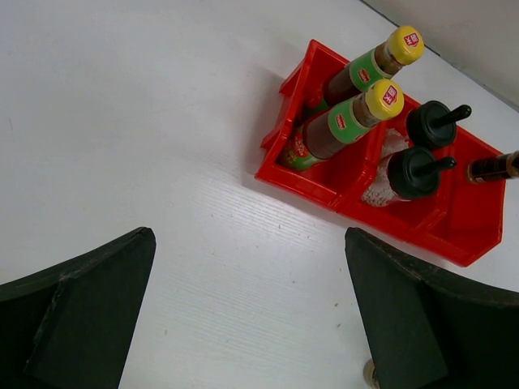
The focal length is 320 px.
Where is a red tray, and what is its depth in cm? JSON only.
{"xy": [456, 223], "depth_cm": 50.9}
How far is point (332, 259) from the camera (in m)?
0.429
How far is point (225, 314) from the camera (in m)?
0.367
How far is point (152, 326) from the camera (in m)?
0.338
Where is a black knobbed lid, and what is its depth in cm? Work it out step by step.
Pixel: (431, 123)
Edge pixels: (406, 121), (456, 128)
Apparent size = sqrt((456 - 406)^2 + (128 - 121)^2) = 50 px
True size: about 6.2 cm
Depth = focal length * true size / apparent size = 320 * 6.2 / 50 = 39.7 cm
